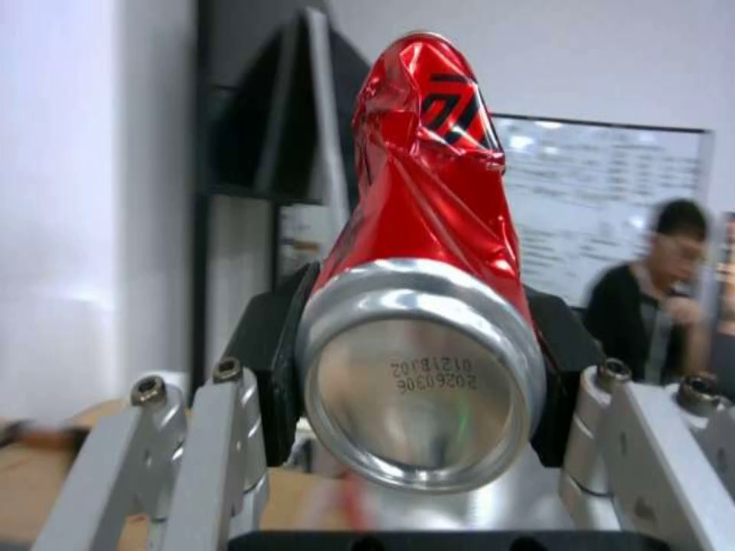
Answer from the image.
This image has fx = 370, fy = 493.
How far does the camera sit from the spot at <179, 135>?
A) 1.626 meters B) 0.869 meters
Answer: B) 0.869 meters
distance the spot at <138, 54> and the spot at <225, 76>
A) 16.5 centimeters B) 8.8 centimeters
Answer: A) 16.5 centimeters
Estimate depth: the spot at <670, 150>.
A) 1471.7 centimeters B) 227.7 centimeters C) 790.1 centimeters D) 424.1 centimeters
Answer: B) 227.7 centimeters
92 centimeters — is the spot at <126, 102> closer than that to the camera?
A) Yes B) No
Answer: A) Yes
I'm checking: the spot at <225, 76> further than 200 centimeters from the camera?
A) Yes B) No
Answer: B) No
